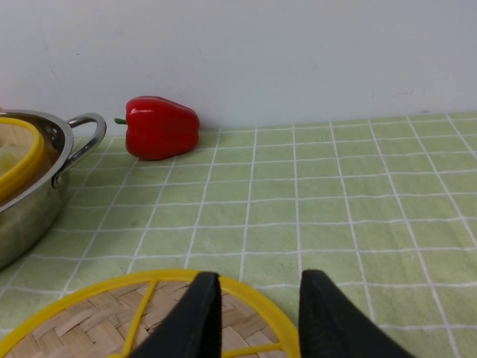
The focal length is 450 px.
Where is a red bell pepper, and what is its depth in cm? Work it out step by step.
Position in the image: (162, 132)
Endpoints: (127, 128), (198, 128)
Apparent size = 198 - 127 = 71 px
Real size ≈ 8.3 cm
Depth = focal length * real size / apparent size = 450 * 8.3 / 71 = 52.6 cm
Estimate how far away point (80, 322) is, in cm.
28.5
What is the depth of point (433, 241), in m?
0.335
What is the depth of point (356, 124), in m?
0.528
